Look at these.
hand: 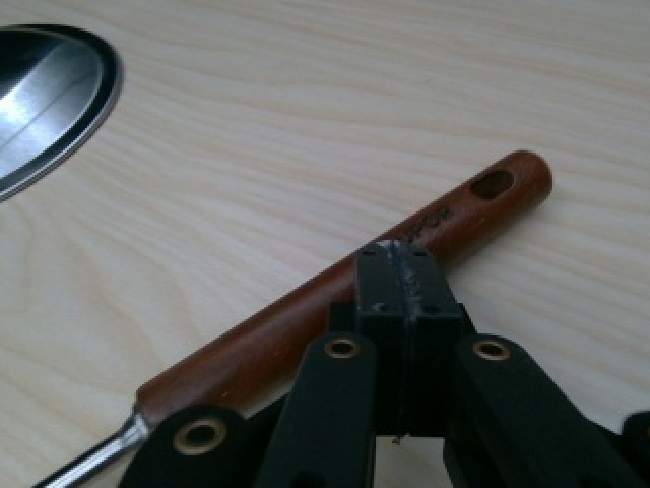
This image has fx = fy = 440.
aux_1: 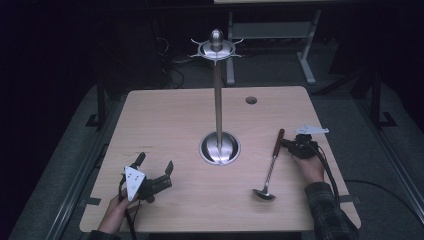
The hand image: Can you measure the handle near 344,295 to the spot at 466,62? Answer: Straight line: 13.7 cm.
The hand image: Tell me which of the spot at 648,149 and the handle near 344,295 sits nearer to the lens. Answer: the handle near 344,295
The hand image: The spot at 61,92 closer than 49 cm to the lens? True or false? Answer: True.
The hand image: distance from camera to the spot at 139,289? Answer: About 13.7 cm.
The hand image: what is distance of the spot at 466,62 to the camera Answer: Maybe 18.5 cm.
